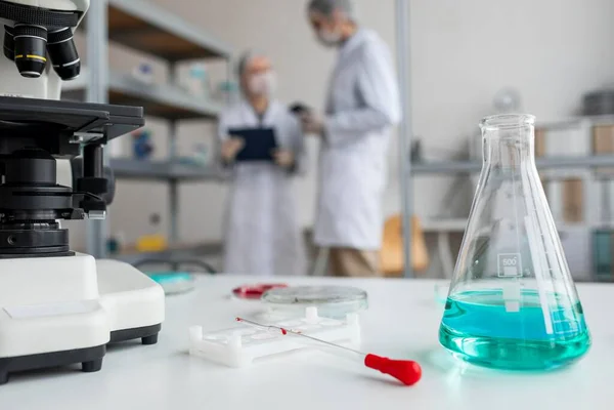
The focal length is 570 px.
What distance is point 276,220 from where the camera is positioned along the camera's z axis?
2.45 metres

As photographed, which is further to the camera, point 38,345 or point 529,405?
point 38,345

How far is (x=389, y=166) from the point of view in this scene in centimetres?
370

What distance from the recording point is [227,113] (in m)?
2.44

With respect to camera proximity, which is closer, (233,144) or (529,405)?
(529,405)

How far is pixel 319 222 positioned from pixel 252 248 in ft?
1.46

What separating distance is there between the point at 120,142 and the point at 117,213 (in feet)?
5.42

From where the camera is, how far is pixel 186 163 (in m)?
2.88

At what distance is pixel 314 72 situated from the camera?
3.90 meters

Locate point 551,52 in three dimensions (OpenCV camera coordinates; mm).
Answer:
(1510, -940, 3514)

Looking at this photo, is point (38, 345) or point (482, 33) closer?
point (38, 345)

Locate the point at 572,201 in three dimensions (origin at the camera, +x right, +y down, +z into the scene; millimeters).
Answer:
(1418, -19, 3031)

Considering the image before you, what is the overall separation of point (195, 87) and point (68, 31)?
2.53 metres

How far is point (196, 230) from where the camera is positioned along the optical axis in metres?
4.11

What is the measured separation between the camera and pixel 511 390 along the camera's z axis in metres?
0.30

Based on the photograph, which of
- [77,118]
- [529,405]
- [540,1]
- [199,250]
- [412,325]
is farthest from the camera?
[540,1]

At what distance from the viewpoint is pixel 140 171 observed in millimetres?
2352

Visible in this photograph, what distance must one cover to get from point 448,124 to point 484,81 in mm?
347

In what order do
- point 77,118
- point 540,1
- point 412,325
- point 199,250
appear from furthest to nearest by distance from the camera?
point 540,1, point 199,250, point 412,325, point 77,118

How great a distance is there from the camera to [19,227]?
0.38 meters

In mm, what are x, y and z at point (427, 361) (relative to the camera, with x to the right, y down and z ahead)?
(77, 100, 365)

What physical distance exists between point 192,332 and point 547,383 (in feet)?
0.74

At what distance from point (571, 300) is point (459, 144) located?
11.1ft
